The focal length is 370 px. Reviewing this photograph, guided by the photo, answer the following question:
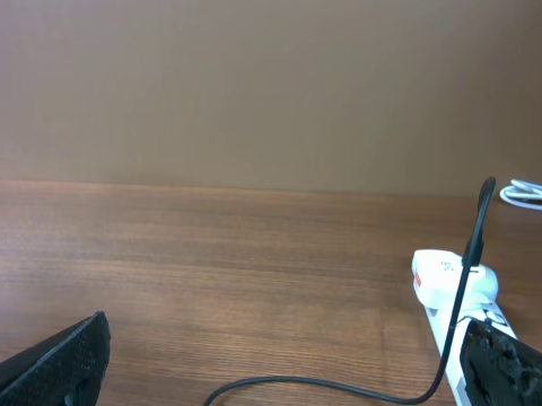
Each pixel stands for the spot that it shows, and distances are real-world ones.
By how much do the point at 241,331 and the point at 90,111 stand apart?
1.557ft

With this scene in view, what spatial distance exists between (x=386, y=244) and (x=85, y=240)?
40.1 cm

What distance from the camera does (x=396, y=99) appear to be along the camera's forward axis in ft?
1.81

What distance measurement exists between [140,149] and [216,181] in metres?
0.14

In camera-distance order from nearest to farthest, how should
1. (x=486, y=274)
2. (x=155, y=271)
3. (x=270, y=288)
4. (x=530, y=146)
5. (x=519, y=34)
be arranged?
(x=486, y=274) < (x=270, y=288) < (x=155, y=271) < (x=519, y=34) < (x=530, y=146)

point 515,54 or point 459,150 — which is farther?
point 459,150

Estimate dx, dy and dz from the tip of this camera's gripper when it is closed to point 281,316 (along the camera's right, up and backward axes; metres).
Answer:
(0.007, -0.077, -0.267)

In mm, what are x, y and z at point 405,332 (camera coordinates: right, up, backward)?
(127, -122, -339)

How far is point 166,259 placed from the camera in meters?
0.45

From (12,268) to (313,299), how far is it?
1.164 feet

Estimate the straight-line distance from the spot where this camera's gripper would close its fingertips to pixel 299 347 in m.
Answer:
0.25

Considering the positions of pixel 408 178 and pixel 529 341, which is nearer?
pixel 529 341

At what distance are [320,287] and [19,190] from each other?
56.6 cm

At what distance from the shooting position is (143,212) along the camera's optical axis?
1.862ft

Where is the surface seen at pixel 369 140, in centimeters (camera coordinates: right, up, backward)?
(16.0, 10.1, -58.4)

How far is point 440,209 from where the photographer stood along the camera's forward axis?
0.56 metres

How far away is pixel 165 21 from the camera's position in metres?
0.54

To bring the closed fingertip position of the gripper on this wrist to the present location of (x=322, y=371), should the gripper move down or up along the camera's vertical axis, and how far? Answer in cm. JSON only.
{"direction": "down", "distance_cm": 10.5}

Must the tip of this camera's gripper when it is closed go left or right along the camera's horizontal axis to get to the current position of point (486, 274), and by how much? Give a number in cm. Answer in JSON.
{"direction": "right", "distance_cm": 19.1}

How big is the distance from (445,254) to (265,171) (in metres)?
0.33

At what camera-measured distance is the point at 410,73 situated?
533 millimetres

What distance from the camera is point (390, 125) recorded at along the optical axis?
570 millimetres

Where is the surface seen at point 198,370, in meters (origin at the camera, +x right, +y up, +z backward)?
(-0.060, -0.139, -0.306)

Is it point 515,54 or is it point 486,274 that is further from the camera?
point 515,54

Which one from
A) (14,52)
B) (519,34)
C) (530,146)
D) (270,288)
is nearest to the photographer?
(270,288)

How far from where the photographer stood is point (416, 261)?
391 mm

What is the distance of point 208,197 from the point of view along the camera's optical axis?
615 millimetres
